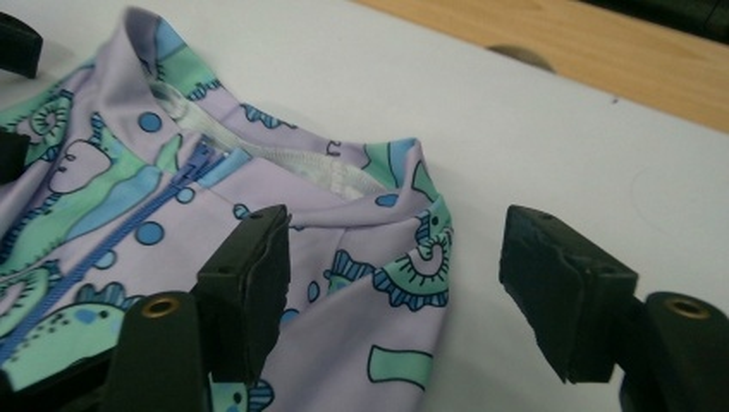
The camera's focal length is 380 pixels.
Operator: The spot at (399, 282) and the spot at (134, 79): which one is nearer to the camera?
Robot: The spot at (399, 282)
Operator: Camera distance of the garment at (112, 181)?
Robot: 128 mm
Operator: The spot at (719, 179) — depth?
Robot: 146 mm
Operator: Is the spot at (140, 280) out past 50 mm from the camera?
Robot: Yes
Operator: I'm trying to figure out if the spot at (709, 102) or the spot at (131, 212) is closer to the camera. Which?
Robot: The spot at (131, 212)
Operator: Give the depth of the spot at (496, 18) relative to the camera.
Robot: 223 mm
